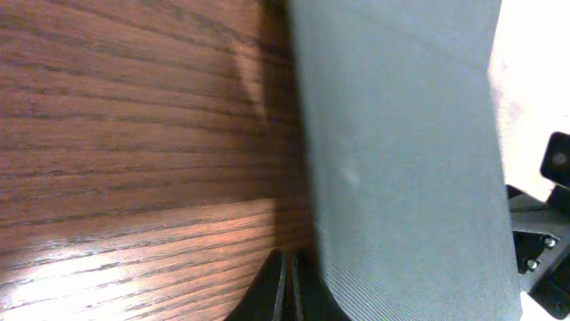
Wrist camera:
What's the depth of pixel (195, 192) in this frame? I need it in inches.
3.7 inches

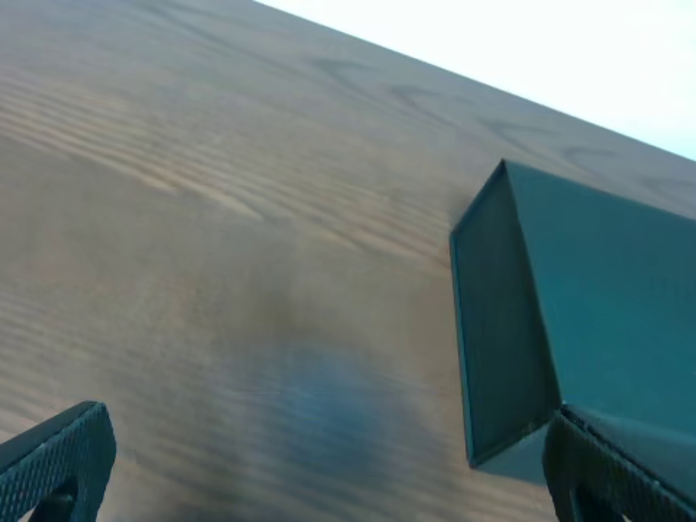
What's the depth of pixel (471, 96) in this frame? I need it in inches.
22.1 inches

